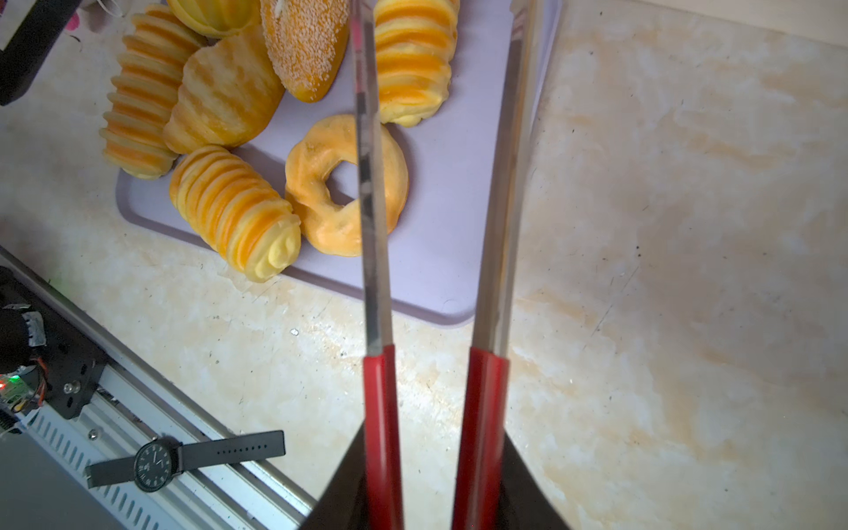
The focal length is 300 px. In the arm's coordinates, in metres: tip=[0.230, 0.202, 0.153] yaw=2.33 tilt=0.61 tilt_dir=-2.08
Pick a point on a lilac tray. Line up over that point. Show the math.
Lilac tray: at (448, 146)
Where the gripper would land: (426, 428)
Error right in the image ≈ -0.008 m (measured in the arm's xy plane; from this camera angle, the point appears right of the landing spot)
Error up in the image ≈ 0.151 m
Image right, in the arm's axes = (cos(yaw), sin(yaw)) = (cos(2.33), sin(2.33)) = (-0.688, 0.725)
Image up, in the arm's axes = (-sin(yaw), cos(yaw)) = (-0.725, -0.688)
Move = error right × image right + error up × image up = -0.008 × (-0.688, 0.725) + 0.151 × (-0.725, -0.688) = (-0.104, -0.110) m
New position = tip + move = (0.230, 0.202) + (-0.104, -0.110) = (0.126, 0.092) m
Length of the move = √((-0.104)² + (-0.110)²) = 0.151 m
Lined up to begin with (within 0.02 m)? 0.151 ≥ 0.02, so no
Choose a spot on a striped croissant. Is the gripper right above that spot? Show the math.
Striped croissant: at (231, 206)
Where the gripper would land: (426, 428)
Error right in the image ≈ -0.159 m
Error up in the image ≈ 0.098 m
Image right, in the arm's axes = (cos(yaw), sin(yaw)) = (cos(2.33), sin(2.33)) = (-0.688, 0.725)
Image up, in the arm's axes = (-sin(yaw), cos(yaw)) = (-0.725, -0.688)
Move = error right × image right + error up × image up = -0.159 × (-0.688, 0.725) + 0.098 × (-0.725, -0.688) = (0.038, -0.183) m
New position = tip + move = (0.230, 0.202) + (0.038, -0.183) = (0.268, 0.019) m
Length of the move = √(0.038² + (-0.183)²) = 0.187 m
Lined up (within 0.02 m)? 0.187 ≥ 0.02, so no
